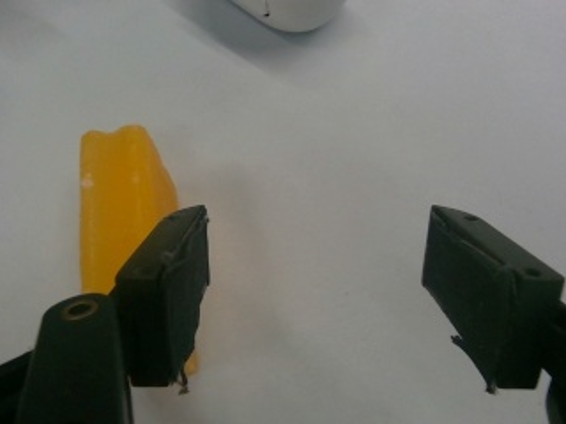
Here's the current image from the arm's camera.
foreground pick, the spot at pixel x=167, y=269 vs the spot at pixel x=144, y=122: the spot at pixel x=167, y=269
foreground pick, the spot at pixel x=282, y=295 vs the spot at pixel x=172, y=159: the spot at pixel x=282, y=295
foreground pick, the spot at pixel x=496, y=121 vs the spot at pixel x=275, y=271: the spot at pixel x=275, y=271
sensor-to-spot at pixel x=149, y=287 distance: 68 mm
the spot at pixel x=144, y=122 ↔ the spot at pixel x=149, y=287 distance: 215 mm
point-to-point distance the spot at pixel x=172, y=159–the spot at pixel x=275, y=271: 99 mm
